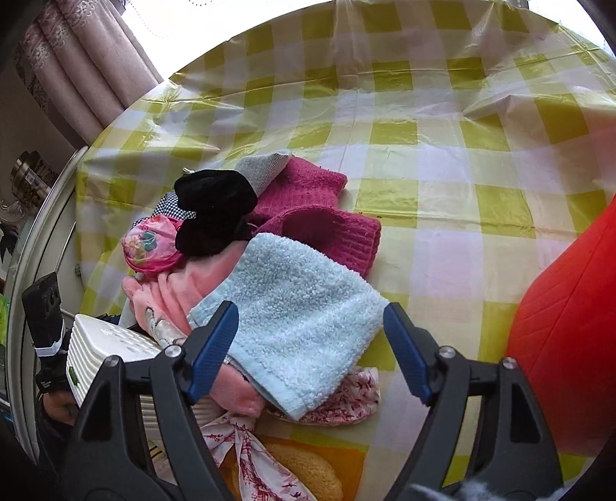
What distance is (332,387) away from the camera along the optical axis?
0.101m

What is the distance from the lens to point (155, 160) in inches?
13.14

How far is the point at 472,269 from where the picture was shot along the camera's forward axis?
14.5 centimetres

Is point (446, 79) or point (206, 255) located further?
point (446, 79)

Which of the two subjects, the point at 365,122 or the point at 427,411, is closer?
the point at 427,411

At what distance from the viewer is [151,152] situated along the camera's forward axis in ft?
1.072

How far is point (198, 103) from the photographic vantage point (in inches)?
14.59

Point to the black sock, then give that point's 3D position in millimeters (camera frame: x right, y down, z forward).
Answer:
(212, 208), at (-77, -24, 172)

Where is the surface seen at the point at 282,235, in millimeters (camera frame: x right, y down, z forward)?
(-20, -3, 168)

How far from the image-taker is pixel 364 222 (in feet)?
0.526

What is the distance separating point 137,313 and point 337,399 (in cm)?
16.3

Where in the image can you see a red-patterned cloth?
[255, 465]

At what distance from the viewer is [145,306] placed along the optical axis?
0.142 m

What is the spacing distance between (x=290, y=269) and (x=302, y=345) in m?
0.047

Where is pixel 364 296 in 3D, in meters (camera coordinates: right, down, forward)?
(0.031, 0.033, 0.134)

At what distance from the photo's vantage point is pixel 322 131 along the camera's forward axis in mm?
296

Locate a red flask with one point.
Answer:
(570,347)

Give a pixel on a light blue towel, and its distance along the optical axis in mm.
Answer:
[300,316], 134 mm

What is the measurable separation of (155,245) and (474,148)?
0.332 m

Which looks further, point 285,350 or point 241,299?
point 241,299

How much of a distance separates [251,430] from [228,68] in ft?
1.738
